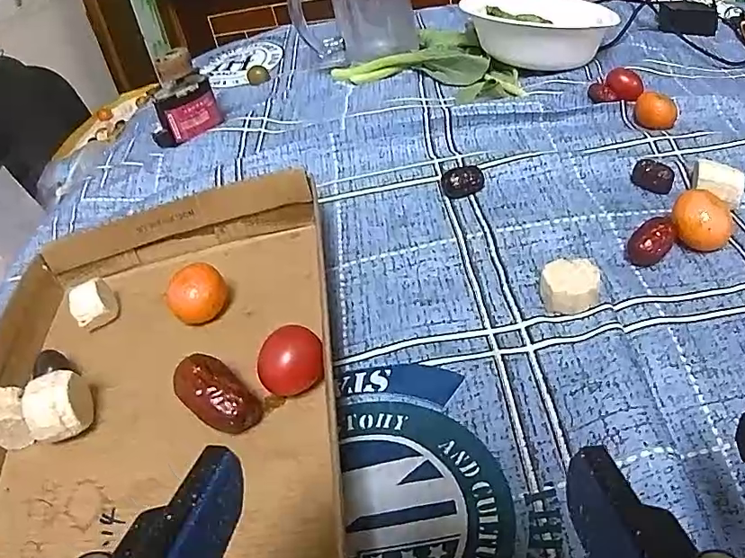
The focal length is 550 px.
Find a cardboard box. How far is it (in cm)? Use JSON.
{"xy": [5, 518], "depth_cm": 21.0}
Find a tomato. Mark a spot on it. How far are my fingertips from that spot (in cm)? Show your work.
Where the fingertips would meet: at (405, 450), depth ≈ 13.1 cm
Tomato: at (291, 356), depth ≈ 23.2 cm
Ahead = object depth - fingertip depth = 23.2 - 13.1 = 10.1 cm
Right of the fingertips ≈ -4.9 cm
Down from the fingertips ≈ -1.4 cm
Straight-line distance = sqrt(ahead^2 + right^2 + down^2) = sqrt(10.1^2 + (-4.9)^2 + (-1.4)^2) = 11.3 cm
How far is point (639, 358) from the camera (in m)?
0.23
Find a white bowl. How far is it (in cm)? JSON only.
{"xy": [560, 44], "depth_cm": 42.6}
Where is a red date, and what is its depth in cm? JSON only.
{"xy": [206, 385], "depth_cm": 22.6}
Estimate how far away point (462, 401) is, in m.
0.23
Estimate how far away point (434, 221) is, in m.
0.33
